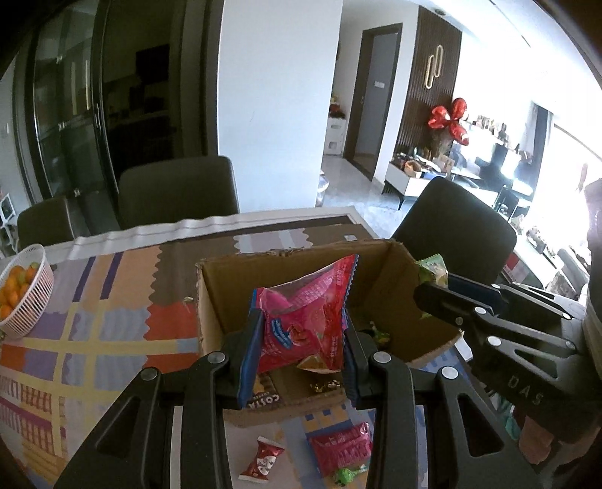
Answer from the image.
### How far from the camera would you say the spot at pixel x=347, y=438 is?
Approx. 208mm

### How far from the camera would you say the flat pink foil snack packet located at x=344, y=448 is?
Approx. 196mm

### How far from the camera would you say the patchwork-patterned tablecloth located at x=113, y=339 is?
Approx. 269mm

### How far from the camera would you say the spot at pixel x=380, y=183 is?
Approx. 2487mm

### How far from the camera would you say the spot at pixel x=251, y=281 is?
Approx. 248mm

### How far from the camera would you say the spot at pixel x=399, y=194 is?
Approx. 2183mm

